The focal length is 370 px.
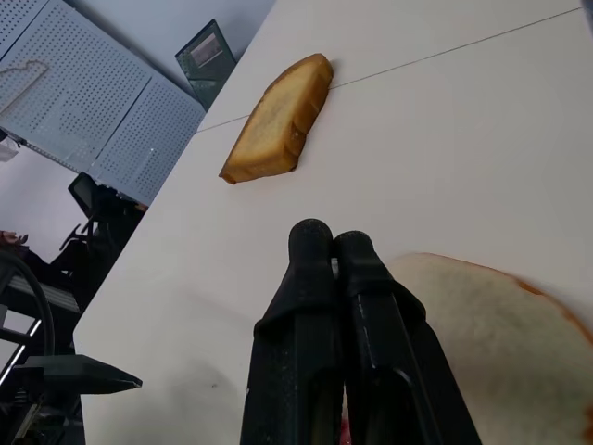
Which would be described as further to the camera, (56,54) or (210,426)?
(56,54)

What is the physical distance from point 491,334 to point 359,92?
0.755ft

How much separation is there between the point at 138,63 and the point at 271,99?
49.31 inches

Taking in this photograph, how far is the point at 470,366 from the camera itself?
122 mm

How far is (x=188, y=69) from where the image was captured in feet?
3.76

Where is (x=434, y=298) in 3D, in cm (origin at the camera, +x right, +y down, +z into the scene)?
(5.4, 2.9, 14.1)

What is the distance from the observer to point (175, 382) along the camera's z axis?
27.5cm

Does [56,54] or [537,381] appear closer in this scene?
[537,381]

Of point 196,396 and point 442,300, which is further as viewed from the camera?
point 196,396

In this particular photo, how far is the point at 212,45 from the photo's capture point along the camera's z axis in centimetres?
94.8

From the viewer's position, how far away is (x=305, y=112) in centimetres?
32.6

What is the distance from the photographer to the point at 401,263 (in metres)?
0.17

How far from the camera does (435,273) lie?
0.15 meters

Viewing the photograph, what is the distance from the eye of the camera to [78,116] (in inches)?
51.38

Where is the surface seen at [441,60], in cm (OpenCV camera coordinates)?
(9.8, -10.9, 24.0)

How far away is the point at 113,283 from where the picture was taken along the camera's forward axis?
21.48 inches

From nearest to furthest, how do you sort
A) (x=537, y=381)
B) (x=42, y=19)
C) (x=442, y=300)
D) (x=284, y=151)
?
(x=537, y=381), (x=442, y=300), (x=284, y=151), (x=42, y=19)

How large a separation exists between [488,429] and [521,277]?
2.21 inches

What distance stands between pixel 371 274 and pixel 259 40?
67.4cm

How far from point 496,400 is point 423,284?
4.8cm

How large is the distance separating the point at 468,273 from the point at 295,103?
9.54 inches

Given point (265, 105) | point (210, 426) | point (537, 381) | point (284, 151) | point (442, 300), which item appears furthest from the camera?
point (265, 105)

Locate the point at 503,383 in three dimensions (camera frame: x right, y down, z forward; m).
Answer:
(0.066, 0.050, 0.114)
